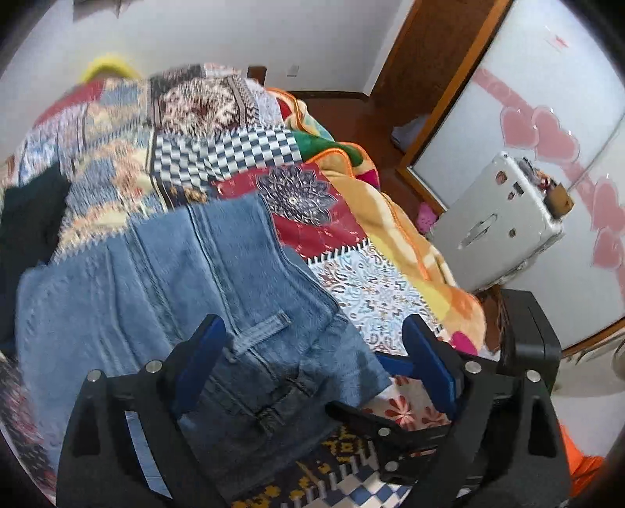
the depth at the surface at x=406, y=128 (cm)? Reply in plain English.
Roughly 150.3 centimeters from the viewpoint.
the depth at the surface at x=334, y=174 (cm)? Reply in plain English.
Roughly 38.2 centimeters from the viewpoint.
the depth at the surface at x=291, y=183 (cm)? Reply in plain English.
Roughly 34.4 centimeters from the viewpoint.
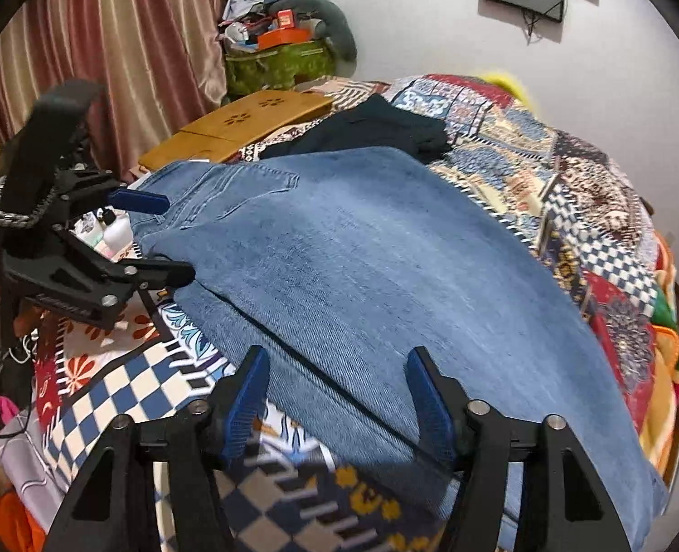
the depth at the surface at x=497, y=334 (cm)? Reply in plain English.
Roughly 14.3 centimeters from the viewpoint.
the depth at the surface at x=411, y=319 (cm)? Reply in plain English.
Roughly 13.8 centimeters from the viewpoint.
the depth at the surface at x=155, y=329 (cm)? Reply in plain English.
Roughly 13.4 centimeters from the viewpoint.
